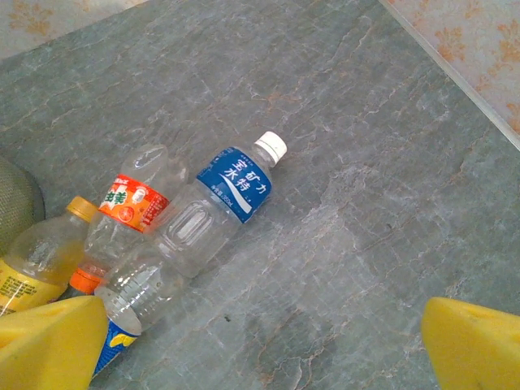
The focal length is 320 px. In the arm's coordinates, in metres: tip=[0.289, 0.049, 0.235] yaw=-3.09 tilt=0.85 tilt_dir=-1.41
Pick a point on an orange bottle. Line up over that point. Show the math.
Orange bottle: at (36, 256)
Going straight down, the gripper lands at: (293, 318)
Error right in the image ≈ -0.232 m
Error up in the image ≈ 0.053 m
Image right, in the arm's axes = (cos(yaw), sin(yaw)) = (cos(-3.09), sin(-3.09)) = (-0.999, -0.052)
Image up, in the arm's axes = (-sin(yaw), cos(yaw)) = (0.052, -0.999)
Move = error right · image right + error up · image up = -0.232 · (-0.999, -0.052) + 0.053 · (0.052, -0.999) = (0.235, -0.041) m
New position = tip + move = (0.289, 0.049) + (0.235, -0.041) = (0.524, 0.008) m
Distance to move = √(0.235² + (-0.041)²) = 0.239 m
Lined up already (within 0.02 m)? 0.239 ≥ 0.02, so no
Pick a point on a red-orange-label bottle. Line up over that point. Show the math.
Red-orange-label bottle: at (131, 204)
Going straight down, the gripper lands at: (293, 318)
Error right in the image ≈ -0.145 m
Error up in the image ≈ 0.100 m
Image right, in the arm's axes = (cos(yaw), sin(yaw)) = (cos(-3.09), sin(-3.09)) = (-0.999, -0.052)
Image up, in the arm's axes = (-sin(yaw), cos(yaw)) = (0.052, -0.999)
Move = error right · image right + error up · image up = -0.145 · (-0.999, -0.052) + 0.100 · (0.052, -0.999) = (0.150, -0.092) m
New position = tip + move = (0.289, 0.049) + (0.150, -0.092) = (0.439, -0.043) m
Distance to move = √(0.150² + (-0.092)²) = 0.176 m
Lined up already (within 0.02 m)? 0.176 ≥ 0.02, so no
